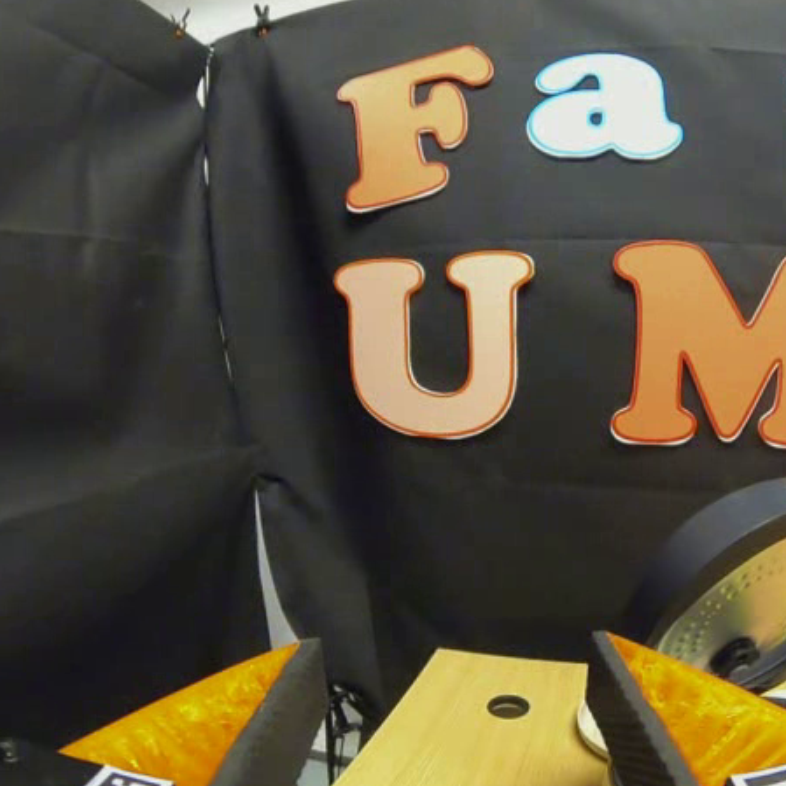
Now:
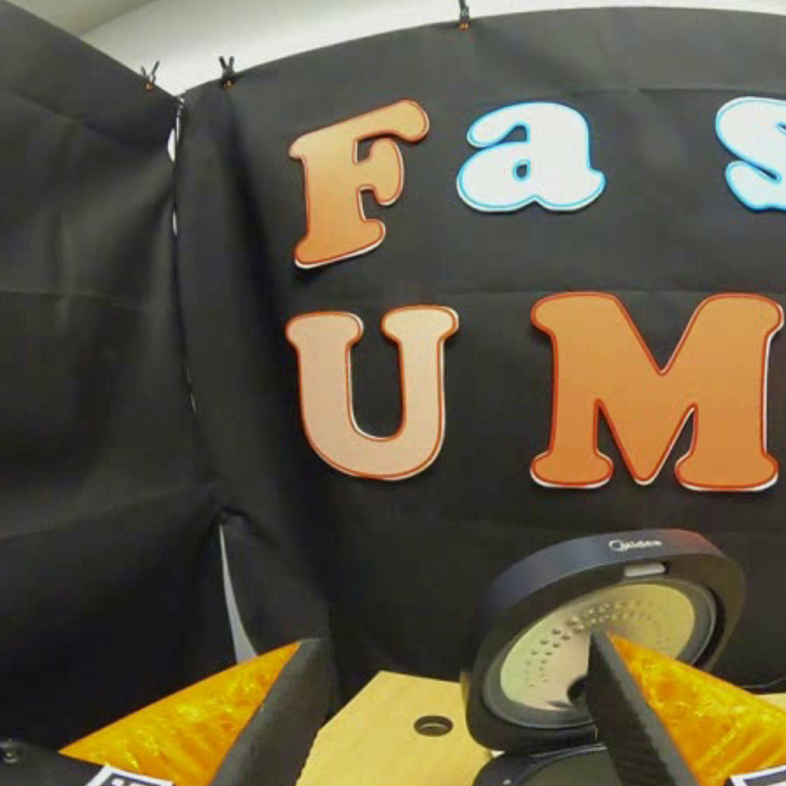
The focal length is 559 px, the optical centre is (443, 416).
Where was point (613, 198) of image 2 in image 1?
[692, 150]
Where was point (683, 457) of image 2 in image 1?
[767, 414]
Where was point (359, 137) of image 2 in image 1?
[417, 80]
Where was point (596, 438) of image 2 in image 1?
[680, 393]
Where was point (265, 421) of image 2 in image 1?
[306, 379]
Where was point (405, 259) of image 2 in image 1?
[469, 205]
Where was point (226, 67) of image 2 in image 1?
[261, 15]
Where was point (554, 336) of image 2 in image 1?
[637, 286]
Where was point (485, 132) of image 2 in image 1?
[554, 79]
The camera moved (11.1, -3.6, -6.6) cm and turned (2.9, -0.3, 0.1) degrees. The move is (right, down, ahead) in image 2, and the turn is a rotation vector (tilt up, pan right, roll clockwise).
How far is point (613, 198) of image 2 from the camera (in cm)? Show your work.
In image 1: (692, 150)
Lens distortion: too large to triangulate
Depth ≈ 78.0 cm
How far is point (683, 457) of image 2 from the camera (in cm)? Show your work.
In image 1: (767, 414)
Lens distortion: too large to triangulate
Depth ≈ 75.9 cm
